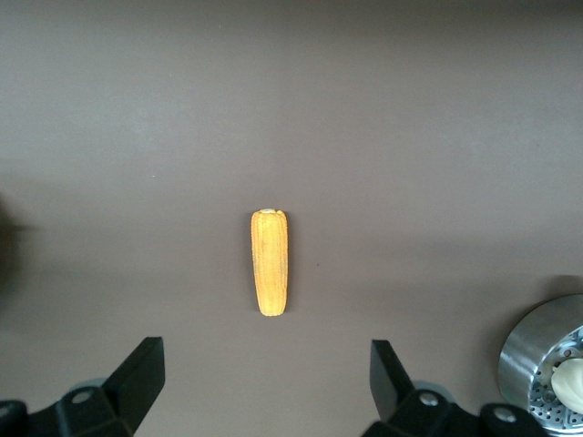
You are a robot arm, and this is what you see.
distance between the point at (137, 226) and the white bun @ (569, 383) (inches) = 26.9
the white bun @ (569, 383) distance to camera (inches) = 20.1
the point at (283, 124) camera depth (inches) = 20.0
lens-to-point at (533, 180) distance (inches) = 19.9
